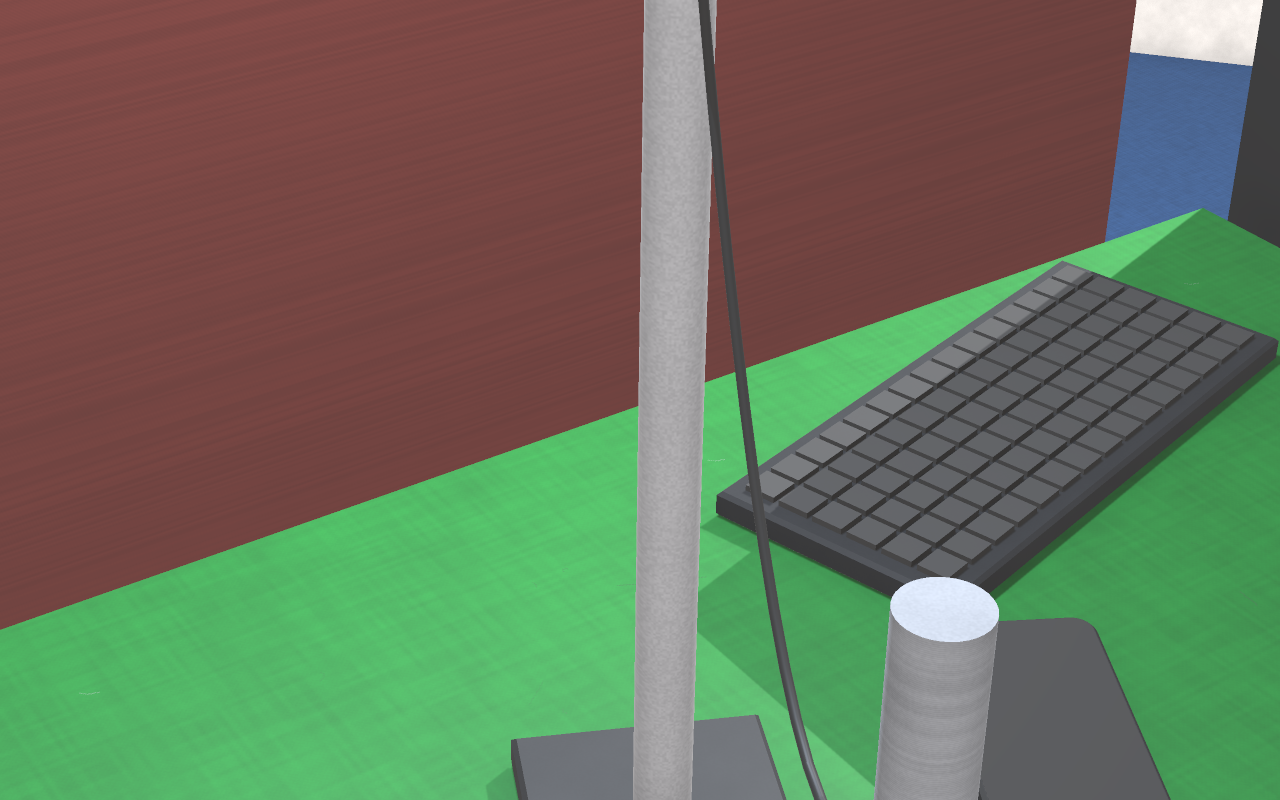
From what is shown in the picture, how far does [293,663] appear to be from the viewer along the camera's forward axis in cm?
99.2

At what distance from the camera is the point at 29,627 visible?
1011 mm

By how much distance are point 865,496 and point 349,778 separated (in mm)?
282

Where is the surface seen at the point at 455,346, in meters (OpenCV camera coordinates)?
(-0.094, -0.027, 1.195)

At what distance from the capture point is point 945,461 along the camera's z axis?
110.0 cm

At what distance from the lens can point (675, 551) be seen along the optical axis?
0.81 m

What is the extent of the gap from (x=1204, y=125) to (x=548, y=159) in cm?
239.8

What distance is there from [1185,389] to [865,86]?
0.25 metres

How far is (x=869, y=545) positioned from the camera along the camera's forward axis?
1.04 metres

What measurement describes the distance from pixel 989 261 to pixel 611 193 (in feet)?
0.98

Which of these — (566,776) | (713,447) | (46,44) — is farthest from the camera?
(713,447)

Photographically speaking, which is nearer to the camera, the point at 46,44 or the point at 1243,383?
the point at 46,44

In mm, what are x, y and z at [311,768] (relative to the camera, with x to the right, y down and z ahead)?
(-131, 147, 935)

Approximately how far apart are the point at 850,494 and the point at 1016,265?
390mm

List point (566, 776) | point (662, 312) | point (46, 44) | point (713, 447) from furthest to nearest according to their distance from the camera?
point (713, 447) > point (46, 44) > point (566, 776) > point (662, 312)

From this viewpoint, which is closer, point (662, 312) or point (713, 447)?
point (662, 312)

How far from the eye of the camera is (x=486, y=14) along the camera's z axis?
3.655ft

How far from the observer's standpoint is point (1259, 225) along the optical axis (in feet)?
4.53

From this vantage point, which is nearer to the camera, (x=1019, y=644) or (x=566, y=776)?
(x=566, y=776)

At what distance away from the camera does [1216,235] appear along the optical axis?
133.4cm

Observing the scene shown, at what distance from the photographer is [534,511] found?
1.09 metres

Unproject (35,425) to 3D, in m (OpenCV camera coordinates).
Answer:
(-0.276, 0.012, 1.073)

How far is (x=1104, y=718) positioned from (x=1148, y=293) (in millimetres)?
355
